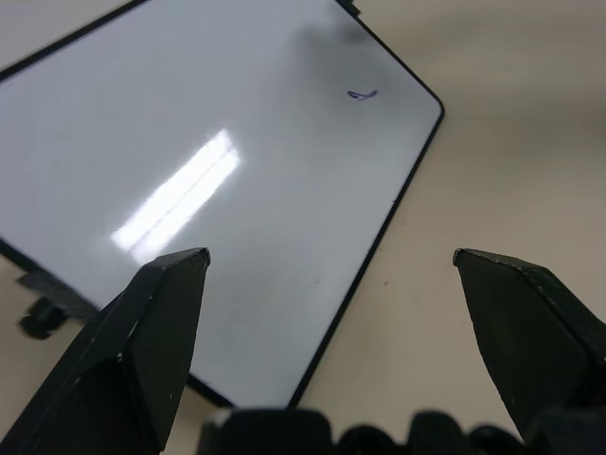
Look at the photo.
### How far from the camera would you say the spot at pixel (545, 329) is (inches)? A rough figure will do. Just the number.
3

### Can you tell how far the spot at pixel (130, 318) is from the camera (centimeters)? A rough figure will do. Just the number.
6

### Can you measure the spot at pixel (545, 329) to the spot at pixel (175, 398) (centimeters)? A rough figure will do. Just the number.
7

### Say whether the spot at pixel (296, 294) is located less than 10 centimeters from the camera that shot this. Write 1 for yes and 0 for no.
0

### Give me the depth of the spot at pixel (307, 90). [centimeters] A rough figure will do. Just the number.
24

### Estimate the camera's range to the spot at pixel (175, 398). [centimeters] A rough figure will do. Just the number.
8

